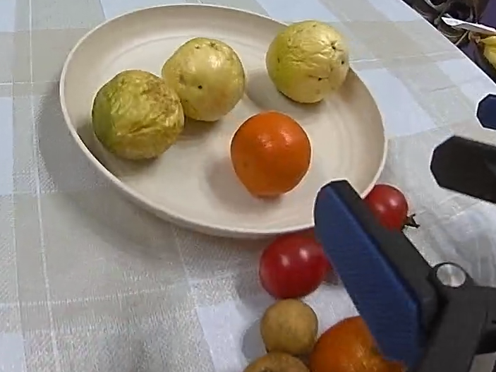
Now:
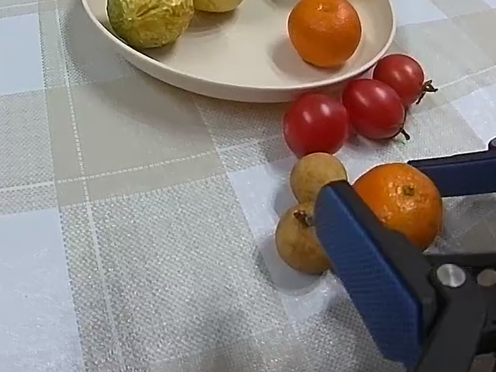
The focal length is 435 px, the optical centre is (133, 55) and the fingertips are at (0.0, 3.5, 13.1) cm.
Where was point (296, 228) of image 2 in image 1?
out of view
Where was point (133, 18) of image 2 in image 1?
[123, 134]
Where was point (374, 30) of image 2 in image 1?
[363, 149]
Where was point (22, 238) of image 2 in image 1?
out of view
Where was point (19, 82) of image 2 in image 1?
out of view
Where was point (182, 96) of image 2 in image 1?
[158, 220]
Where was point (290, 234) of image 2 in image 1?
out of view
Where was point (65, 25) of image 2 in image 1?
[40, 117]
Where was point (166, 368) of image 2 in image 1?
out of view
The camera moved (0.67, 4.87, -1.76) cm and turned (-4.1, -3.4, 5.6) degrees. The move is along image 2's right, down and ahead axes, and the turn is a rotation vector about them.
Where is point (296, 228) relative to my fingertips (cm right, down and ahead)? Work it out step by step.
In image 1: out of view, so can't triangulate
Depth by eye ≈ 15.9 cm
Right of the camera ≈ 6.7 cm
Down from the camera ≈ 7.1 cm
Offset = (right, down, depth) − fingertips = (6.7, 7.1, 15.9) − (0.0, 3.5, 13.1) = (6.7, 3.6, 2.8) cm
Would closing now pinch that exact spot? no
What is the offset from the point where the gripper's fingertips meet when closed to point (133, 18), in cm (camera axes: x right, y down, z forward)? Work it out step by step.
In image 1: (123, 134)
Lens distortion: small
Without the rotation = (123, 134) rotated by (4.1, 3.4, -5.6) degrees = (155, 102)
Parallax in y = 102 − 18 = 84 px
Pixels from centre = 102 − 55 = 47 px
Depth = (focal length × move down − pixels from centre × move ahead) ÷ parallax = (435 × 4.87 − 47 × (-1.76)) ÷ 84 = (2118.45 − (-82.72)) ÷ 84 = 2201.17 ÷ 84 = 26.2 cm
Right of the camera = (x − centre x) × depth ÷ focal length = (133 − 133) × 26.2 ÷ 435 = 0.0 cm
Down from the camera = (y − centre y) × depth ÷ focal length = (18 − 55) × 26.2 ÷ 435 = -2.2 cm
Offset = (right, down, depth) − fingertips = (0.0, -2.2, 26.2) − (0.0, 3.5, 13.1) = (0.0, -5.7, 13.1) cm
Would closing now pinch that exact spot? no
